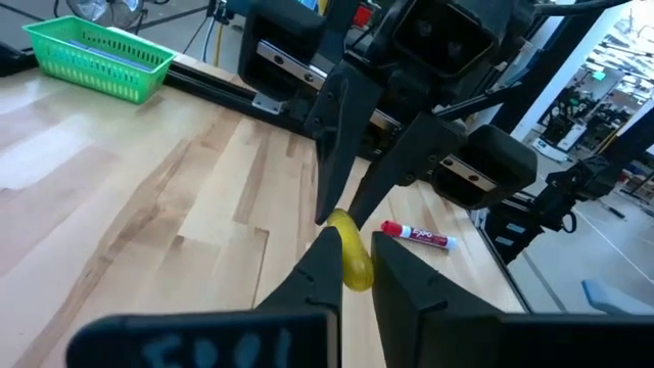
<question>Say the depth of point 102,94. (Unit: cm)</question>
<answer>Looking through the camera, point 102,94 is about 45.3 cm away.</answer>
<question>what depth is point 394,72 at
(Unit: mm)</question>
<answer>The camera is separated from point 394,72 by 183 mm.</answer>
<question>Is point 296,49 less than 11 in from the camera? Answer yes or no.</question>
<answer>yes</answer>
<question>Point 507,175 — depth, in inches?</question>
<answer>From where the picture was taken, point 507,175 is about 7.7 in away.</answer>
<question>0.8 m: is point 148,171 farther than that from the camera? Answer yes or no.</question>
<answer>no</answer>
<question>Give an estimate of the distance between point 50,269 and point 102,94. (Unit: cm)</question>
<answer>The 3D distance between point 50,269 and point 102,94 comes to 30.2 cm.</answer>
